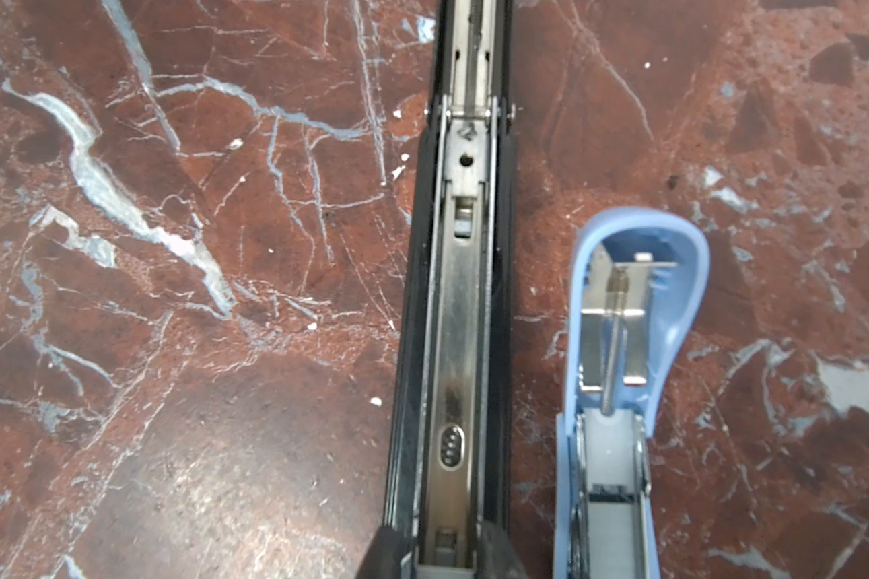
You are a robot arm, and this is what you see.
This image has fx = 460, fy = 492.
[request] After a 1 cm push forward along its pointing axis, is the end effector still shy of the small blue stapler at column 619, row 439? Return JSON.
[reply] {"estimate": true}
[request] Should the jaws be shifted right to match up with the small blue stapler at column 619, row 439? Return JSON.
[reply] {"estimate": true}
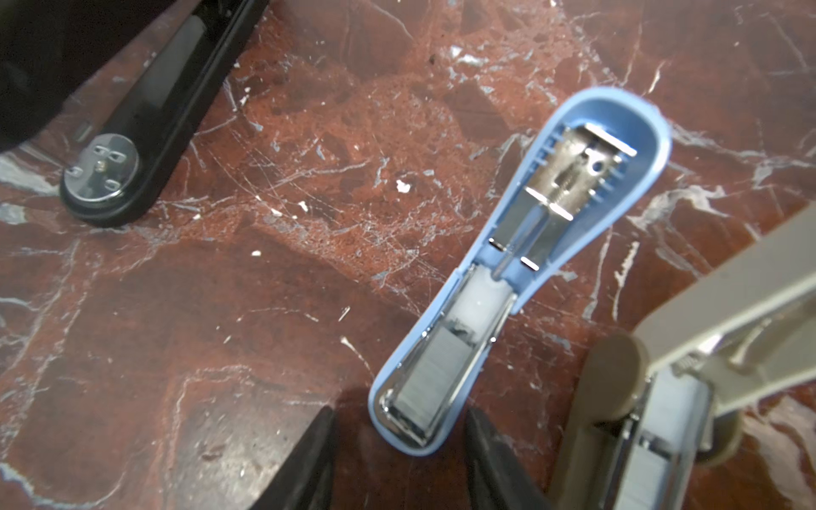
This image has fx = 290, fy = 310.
[request] After a 9.5 cm push forward along its pointing axis, is the end effector still shy of the black stapler at column 150, row 115? Return JSON.
[reply] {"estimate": false}
[request] Should the jaws be shifted right to match up with the grey strip? Return JSON.
[reply] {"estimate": true}
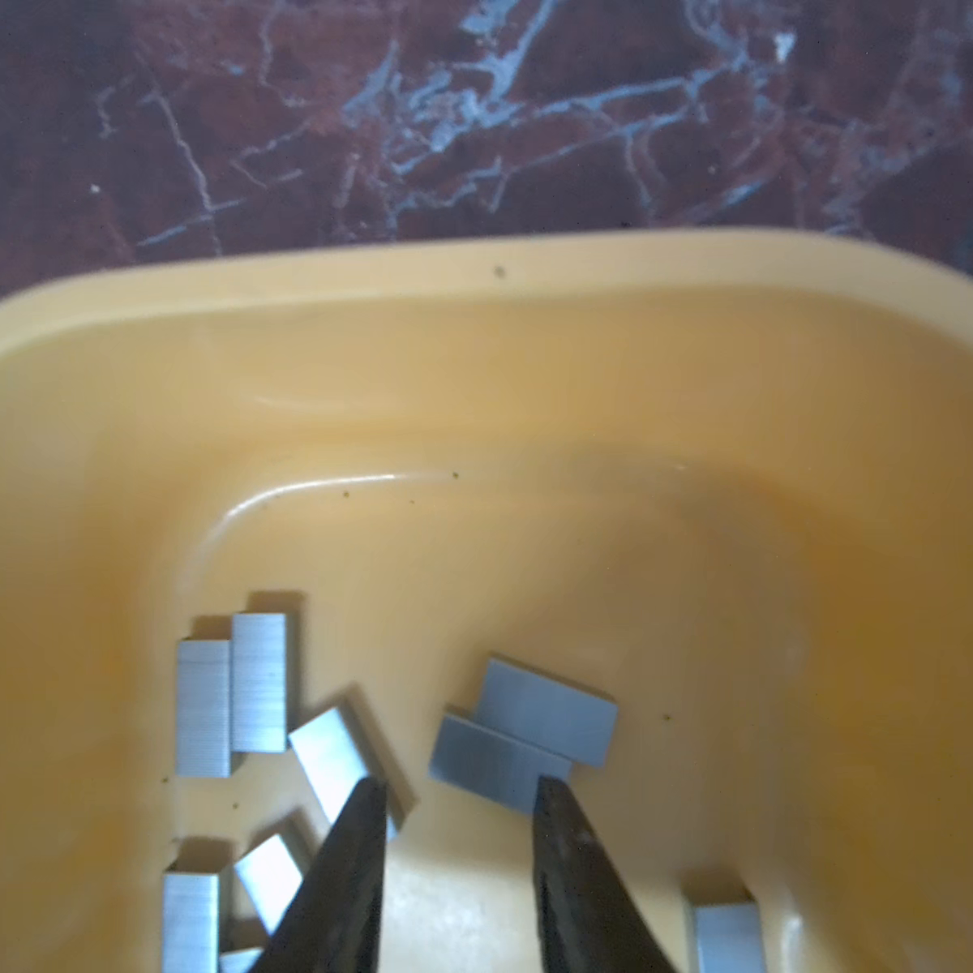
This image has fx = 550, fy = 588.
[request] After a 3 cm push forward along its pointing axis, is the end effector still shy of the staples at column 541, row 716? Return JSON.
[reply] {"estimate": false}
[request] Should the jaws be shifted right to match up with the staples at column 541, row 716? Return JSON.
[reply] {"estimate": true}
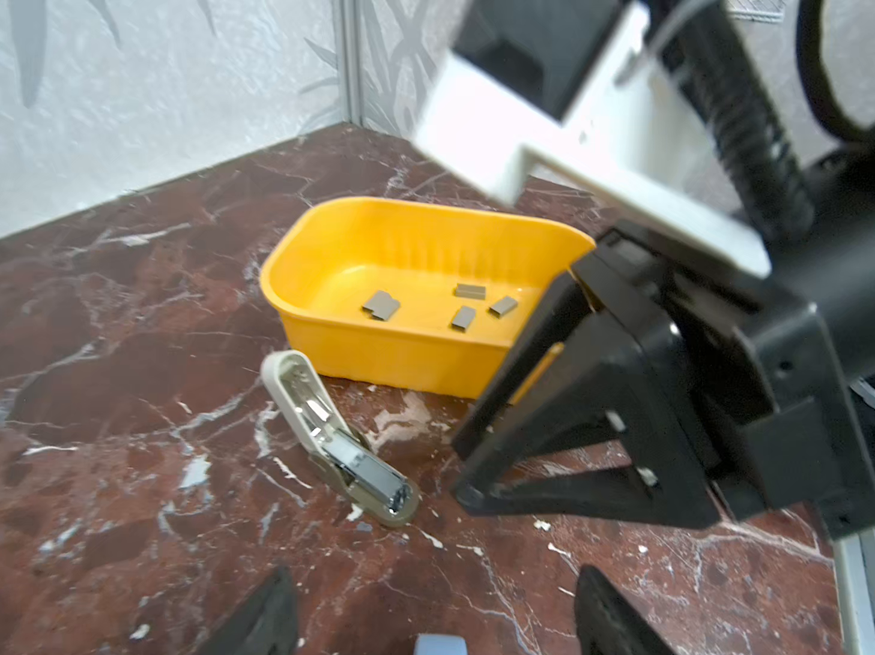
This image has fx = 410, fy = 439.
[request] After a 22 cm push forward along its pointing axis, is the end effector still shy of the yellow tray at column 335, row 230? Return JSON.
[reply] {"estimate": true}
[request] Should the jaws be shifted right to match up with the yellow tray? Return JSON.
[reply] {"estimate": false}
